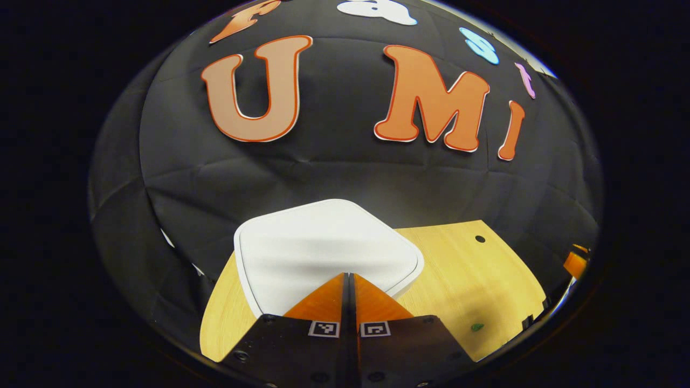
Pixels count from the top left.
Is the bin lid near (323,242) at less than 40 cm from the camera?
Yes.
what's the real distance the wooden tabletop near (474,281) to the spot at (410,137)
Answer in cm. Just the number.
57.3
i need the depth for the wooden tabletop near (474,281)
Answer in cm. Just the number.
39.7
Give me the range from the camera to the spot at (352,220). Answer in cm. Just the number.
28.6
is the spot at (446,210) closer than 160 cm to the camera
Yes.
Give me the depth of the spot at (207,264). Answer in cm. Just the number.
57.7
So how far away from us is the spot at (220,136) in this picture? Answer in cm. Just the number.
36.5
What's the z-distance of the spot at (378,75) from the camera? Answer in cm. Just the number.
29.5
